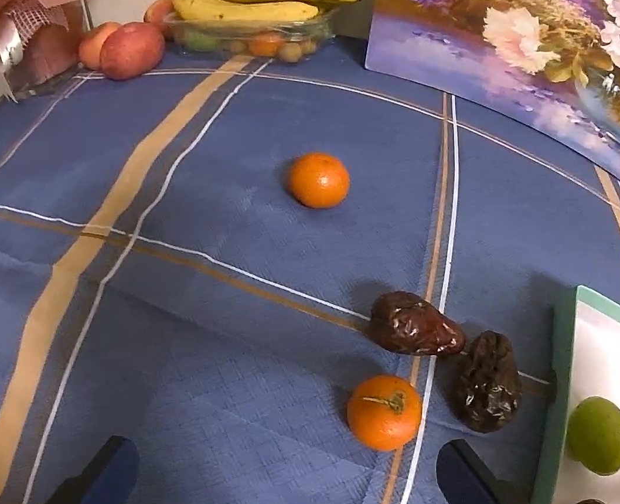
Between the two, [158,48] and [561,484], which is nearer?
[561,484]

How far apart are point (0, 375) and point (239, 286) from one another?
17.1 centimetres

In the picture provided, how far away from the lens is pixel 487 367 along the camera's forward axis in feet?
0.530

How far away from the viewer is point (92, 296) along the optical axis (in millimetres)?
192

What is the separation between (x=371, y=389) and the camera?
0.149 metres

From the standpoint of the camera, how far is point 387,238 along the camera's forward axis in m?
0.227

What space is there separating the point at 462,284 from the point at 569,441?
0.395ft

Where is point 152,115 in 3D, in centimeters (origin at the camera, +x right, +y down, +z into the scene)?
(-14.0, -13.4, 29.6)

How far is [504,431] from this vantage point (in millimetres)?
162

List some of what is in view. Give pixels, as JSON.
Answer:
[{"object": "clear bowl", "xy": [248, 36]}]

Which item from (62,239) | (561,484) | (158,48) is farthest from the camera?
(158,48)

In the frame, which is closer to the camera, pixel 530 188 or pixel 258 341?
pixel 258 341

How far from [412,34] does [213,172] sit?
10.20 inches

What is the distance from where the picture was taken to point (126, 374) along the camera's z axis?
0.167 meters

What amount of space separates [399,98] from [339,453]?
1.025 feet

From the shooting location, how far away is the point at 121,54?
12.49 inches

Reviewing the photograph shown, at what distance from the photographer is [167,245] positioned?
214 mm

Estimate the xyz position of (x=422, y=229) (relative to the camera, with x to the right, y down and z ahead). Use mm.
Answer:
(75, -17, 233)
